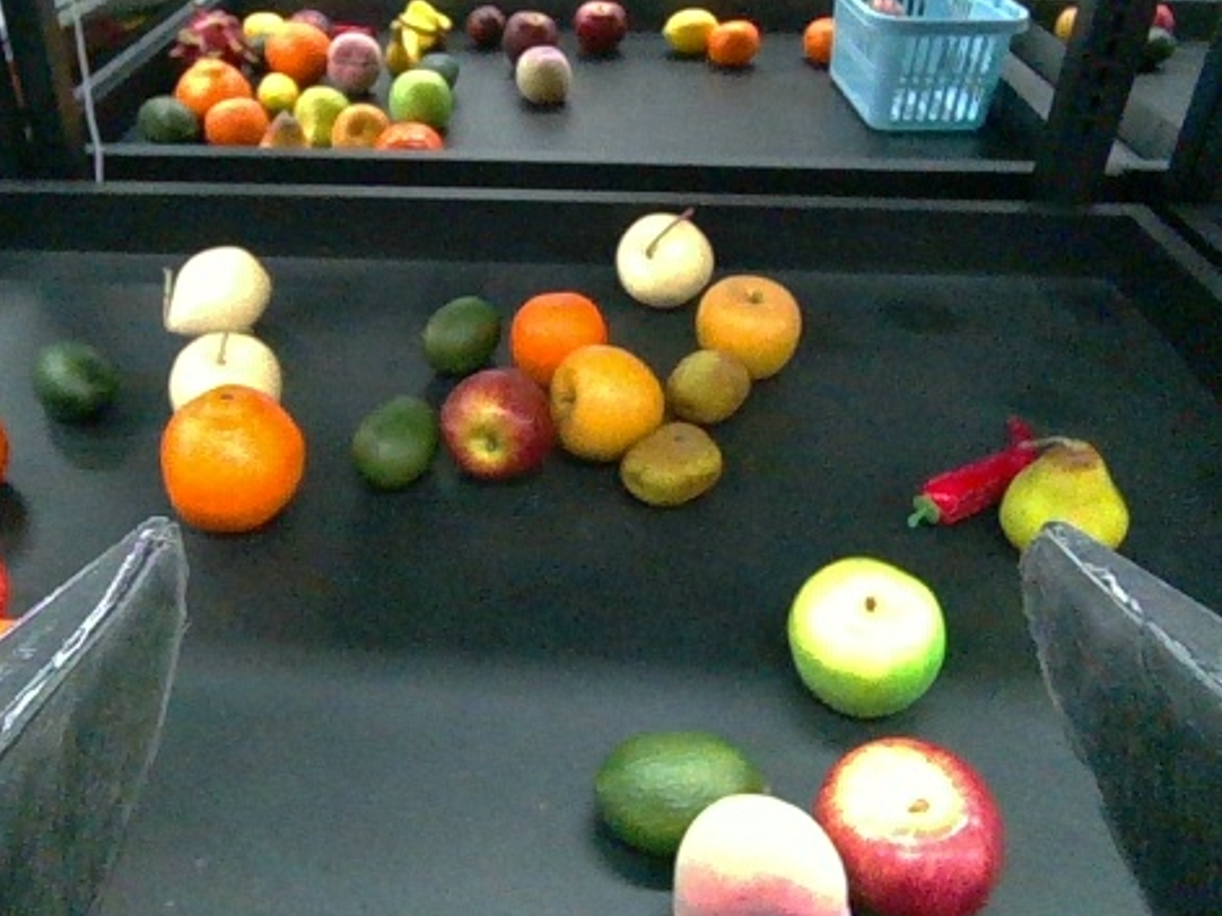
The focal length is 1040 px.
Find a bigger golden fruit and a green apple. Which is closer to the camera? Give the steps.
Bigger golden fruit: pixel (603, 400), depth ~ 74.7 cm
Green apple: pixel (867, 637), depth ~ 56.1 cm
Compare the depths: 56.1 < 74.7
Closer to the camera: green apple
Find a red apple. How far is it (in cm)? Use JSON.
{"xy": [909, 831], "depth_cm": 45.7}
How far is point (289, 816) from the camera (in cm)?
53.4
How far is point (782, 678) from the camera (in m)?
0.605
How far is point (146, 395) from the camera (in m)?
0.853
